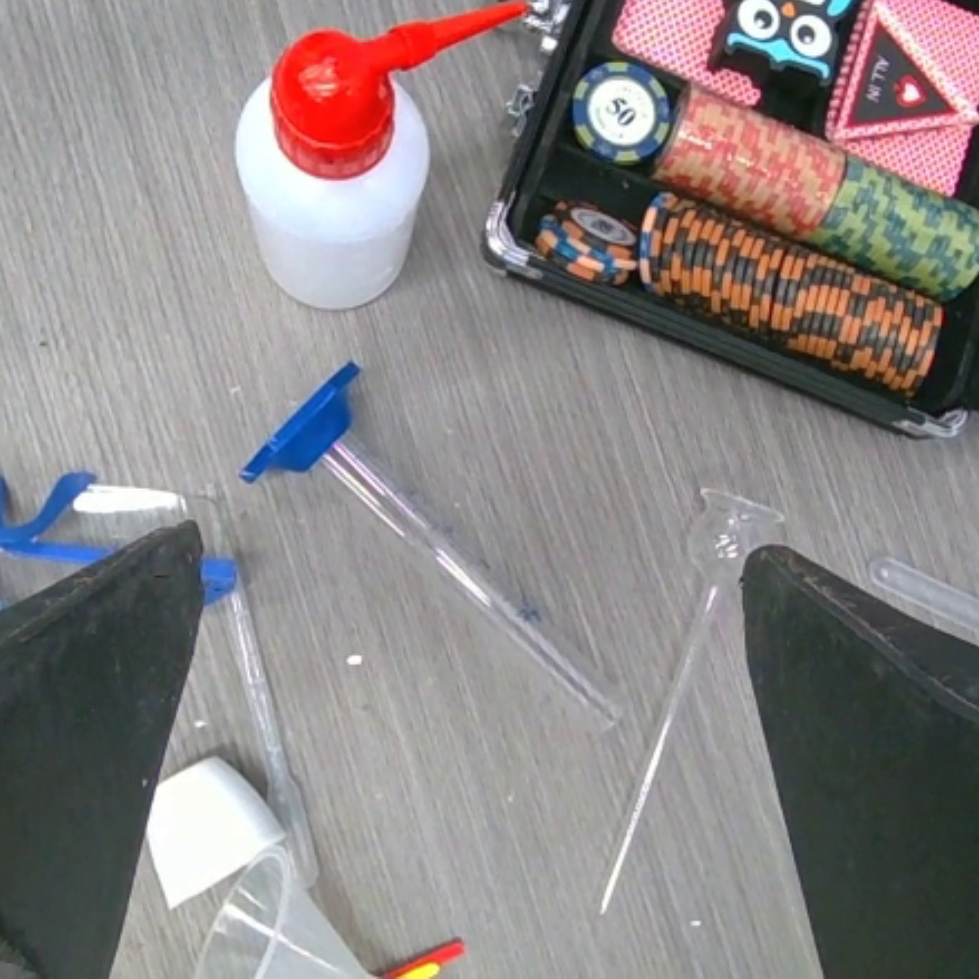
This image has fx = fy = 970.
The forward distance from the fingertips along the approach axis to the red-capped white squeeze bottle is 0.141 m.
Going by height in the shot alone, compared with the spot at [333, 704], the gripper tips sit higher.
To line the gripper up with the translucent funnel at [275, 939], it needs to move 0.070 m to the left.
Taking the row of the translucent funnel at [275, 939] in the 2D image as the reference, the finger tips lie above it.
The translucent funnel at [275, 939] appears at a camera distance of 0.333 m.
